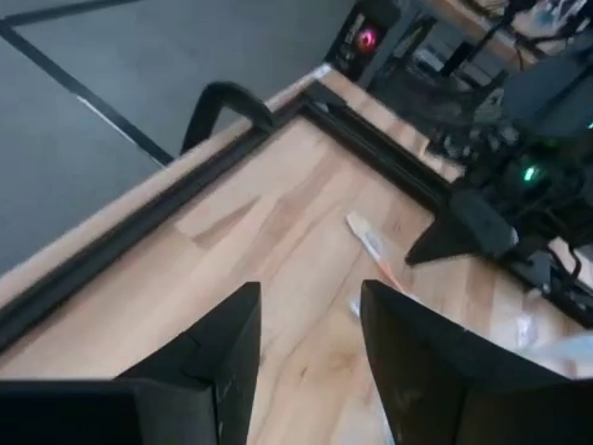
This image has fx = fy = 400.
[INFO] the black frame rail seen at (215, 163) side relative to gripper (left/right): left
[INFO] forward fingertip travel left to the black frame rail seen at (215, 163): 0.33 metres
